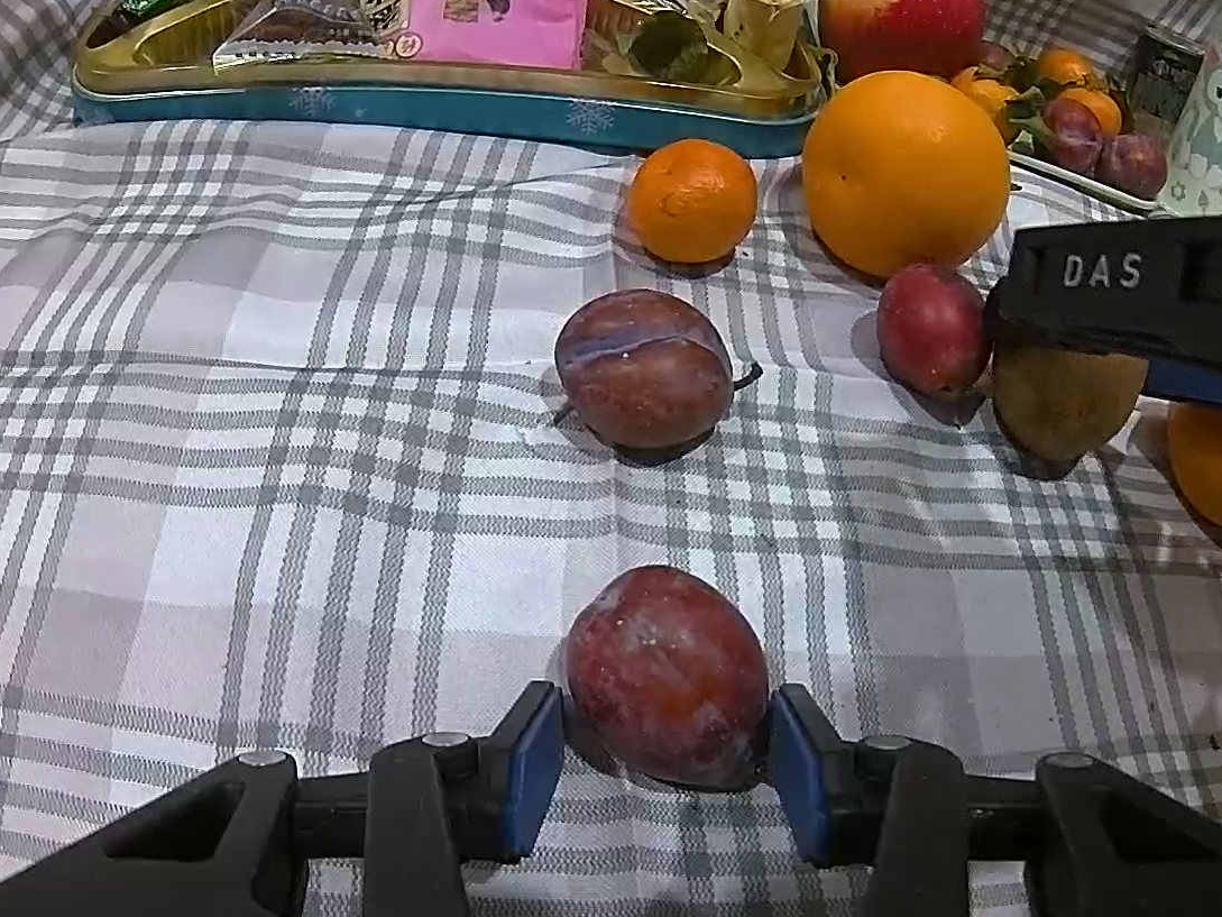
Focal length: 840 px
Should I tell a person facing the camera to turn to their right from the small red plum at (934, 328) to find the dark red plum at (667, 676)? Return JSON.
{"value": "yes"}

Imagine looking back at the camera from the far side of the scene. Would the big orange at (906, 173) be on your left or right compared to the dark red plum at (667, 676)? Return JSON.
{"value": "left"}

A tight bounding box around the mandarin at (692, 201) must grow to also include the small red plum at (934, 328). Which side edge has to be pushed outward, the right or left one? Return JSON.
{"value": "right"}

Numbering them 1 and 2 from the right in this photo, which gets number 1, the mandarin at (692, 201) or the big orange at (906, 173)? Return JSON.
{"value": "the big orange"}

